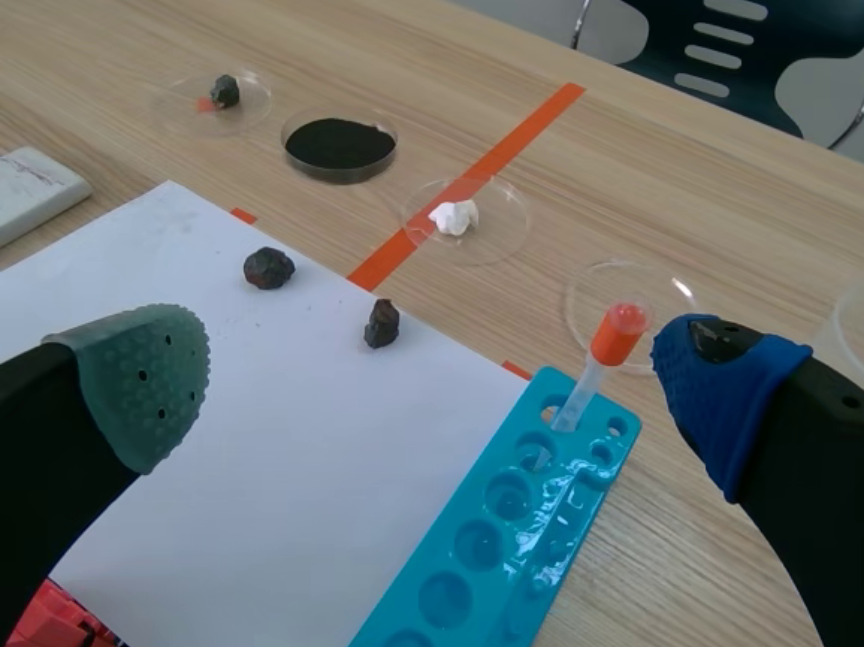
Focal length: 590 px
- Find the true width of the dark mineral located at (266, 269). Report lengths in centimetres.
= 2.5
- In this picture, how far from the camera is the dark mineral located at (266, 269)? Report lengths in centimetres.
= 35.2
